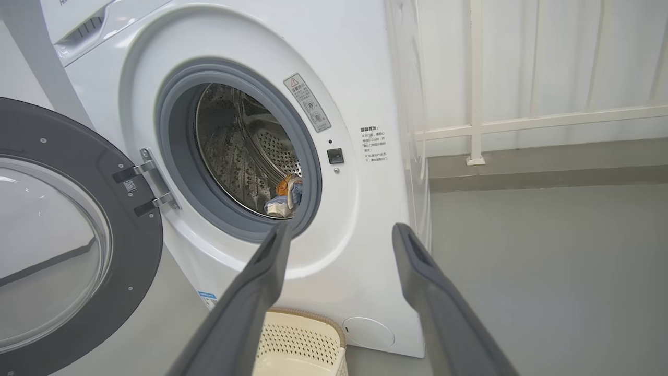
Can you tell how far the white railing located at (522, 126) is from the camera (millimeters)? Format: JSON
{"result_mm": 911}
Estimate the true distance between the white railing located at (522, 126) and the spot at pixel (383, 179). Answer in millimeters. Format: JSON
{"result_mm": 870}
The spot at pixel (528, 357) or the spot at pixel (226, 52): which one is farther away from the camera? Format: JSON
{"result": "spot at pixel (528, 357)"}
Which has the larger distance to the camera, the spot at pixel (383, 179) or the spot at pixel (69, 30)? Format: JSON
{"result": "spot at pixel (69, 30)"}
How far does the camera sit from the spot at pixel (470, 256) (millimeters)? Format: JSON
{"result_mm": 723}
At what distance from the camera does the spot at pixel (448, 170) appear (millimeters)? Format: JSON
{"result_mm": 978}
